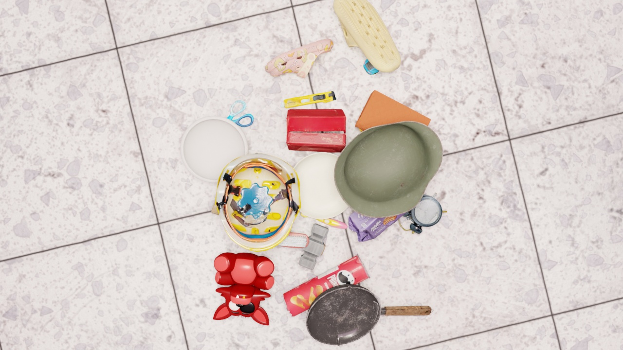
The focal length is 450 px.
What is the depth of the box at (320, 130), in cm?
117.2
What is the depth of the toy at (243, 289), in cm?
118.0
